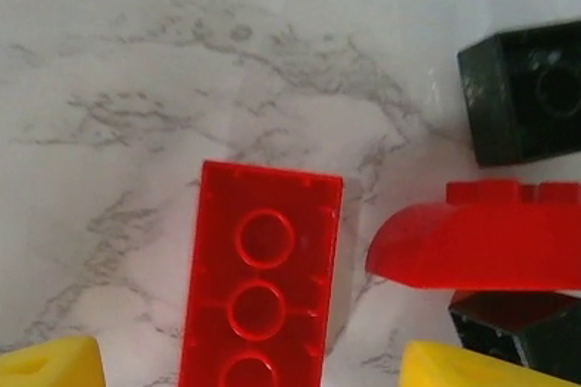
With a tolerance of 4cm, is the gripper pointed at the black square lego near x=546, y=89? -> no
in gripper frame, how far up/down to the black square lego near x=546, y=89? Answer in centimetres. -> up 2.6cm
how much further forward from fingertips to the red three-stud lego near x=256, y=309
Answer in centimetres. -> 3.0cm
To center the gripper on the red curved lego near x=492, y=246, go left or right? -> right
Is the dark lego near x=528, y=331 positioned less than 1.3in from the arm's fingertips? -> no
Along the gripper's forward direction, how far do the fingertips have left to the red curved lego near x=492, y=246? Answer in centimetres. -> 3.4cm
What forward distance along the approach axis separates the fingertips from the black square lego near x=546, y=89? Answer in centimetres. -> 6.4cm
